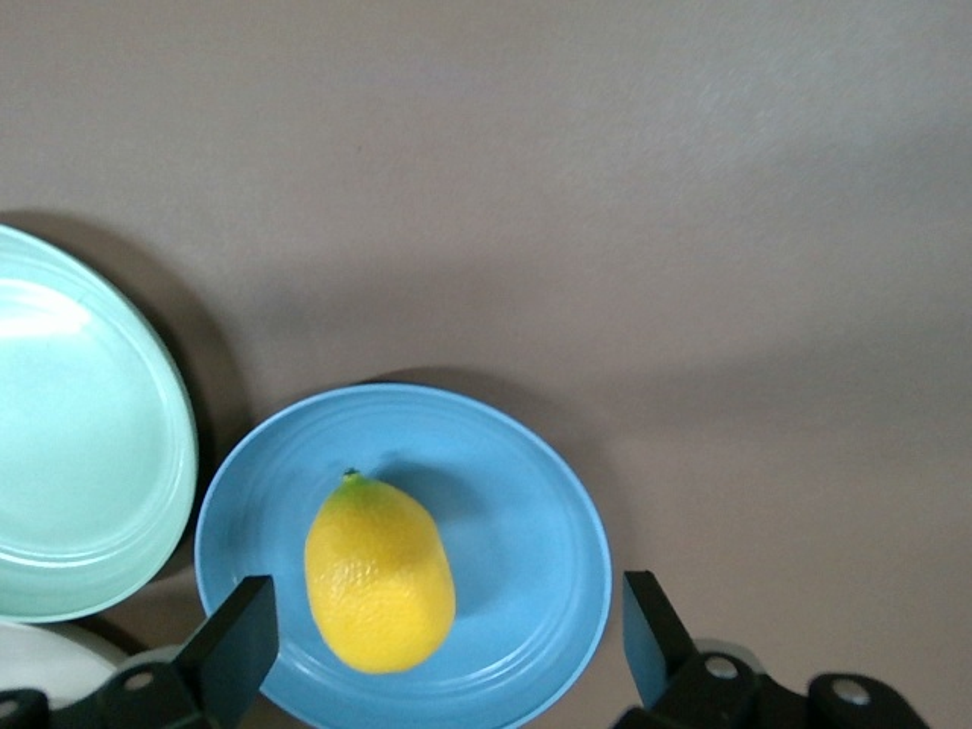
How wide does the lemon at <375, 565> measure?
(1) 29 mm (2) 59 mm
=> 2
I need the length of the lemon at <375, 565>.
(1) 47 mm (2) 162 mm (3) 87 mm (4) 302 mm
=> 3
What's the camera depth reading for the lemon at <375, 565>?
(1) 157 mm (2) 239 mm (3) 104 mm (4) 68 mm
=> 2
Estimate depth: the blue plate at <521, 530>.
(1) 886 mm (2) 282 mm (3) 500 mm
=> 2
